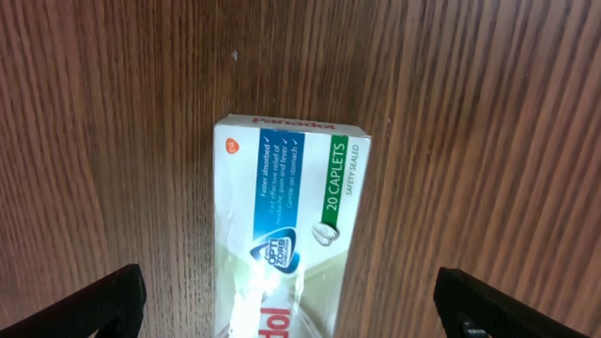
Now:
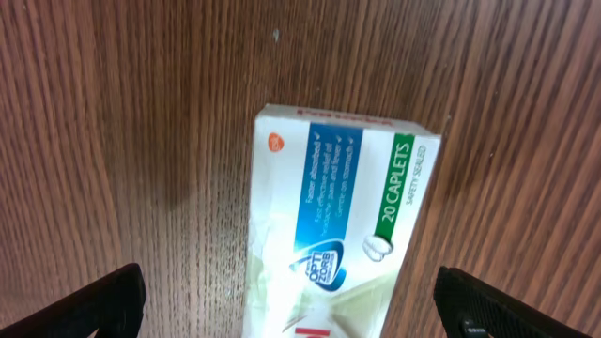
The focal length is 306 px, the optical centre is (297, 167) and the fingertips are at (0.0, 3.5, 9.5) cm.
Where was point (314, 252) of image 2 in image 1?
[270, 238]
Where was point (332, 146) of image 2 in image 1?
[280, 148]
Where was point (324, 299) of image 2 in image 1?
[283, 281]
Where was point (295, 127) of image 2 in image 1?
[247, 132]
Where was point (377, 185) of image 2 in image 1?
[320, 179]
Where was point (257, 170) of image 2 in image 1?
[218, 170]
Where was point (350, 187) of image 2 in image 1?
[297, 181]
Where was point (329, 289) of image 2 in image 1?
[286, 271]
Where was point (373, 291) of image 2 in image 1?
[325, 272]
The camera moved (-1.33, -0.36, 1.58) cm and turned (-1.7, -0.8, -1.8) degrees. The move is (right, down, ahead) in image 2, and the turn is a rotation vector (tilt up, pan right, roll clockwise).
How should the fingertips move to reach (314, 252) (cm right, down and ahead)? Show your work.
Match in image 1: (270, 238)
Lens distortion: small
Without the rotation = (270, 238) rotated by (1.7, 0.8, 1.8) degrees = (272, 228)
Shift in x = 272 - 314 = -42 px
Pixels from centre = 272 - 297 = -25 px
Depth = (focal length * move right - pixels from centre * move ahead) / shift = (306 * (-1.33) - (-25) * 1.58) / (-42) = (-406.98 - (-39.5)) / (-42) = -367.48 / (-42) = 8.7 cm
Right of the camera = (x - centre x) * depth / focal length = (314 - 297) * 8.7 / 306 = 0.5 cm
Down from the camera = (y - centre y) * depth / focal length = (252 - 167) * 8.7 / 306 = 2.4 cm
Offset = (right, down, depth) - fingertips = (0.5, 2.4, 8.7) - (0.0, 3.5, 9.5) = (0.5, -1.1, -0.8) cm
Between the fingers? maybe
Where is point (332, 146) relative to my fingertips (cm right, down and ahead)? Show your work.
Match in image 1: (280, 148)
Lens distortion: small
Without the rotation = (280, 148) rotated by (1.7, 0.8, 1.8) degrees = (285, 138)
Shift in x = 285 - 332 = -47 px
Pixels from centre = 285 - 297 = -12 px
Depth = (focal length * move right - pixels from centre * move ahead) / shift = (306 * (-1.33) - (-12) * 1.58) / (-47) = (-406.98 - (-18.96)) / (-47) = -388.02 / (-47) = 8.3 cm
Right of the camera = (x - centre x) * depth / focal length = (332 - 297) * 8.3 / 306 = 0.9 cm
Down from the camera = (y - centre y) * depth / focal length = (146 - 167) * 8.3 / 306 = -0.6 cm
Offset = (right, down, depth) - fingertips = (0.9, -0.6, 8.3) - (0.0, 3.5, 9.5) = (0.9, -4.1, -1.2) cm
Between the fingers? no
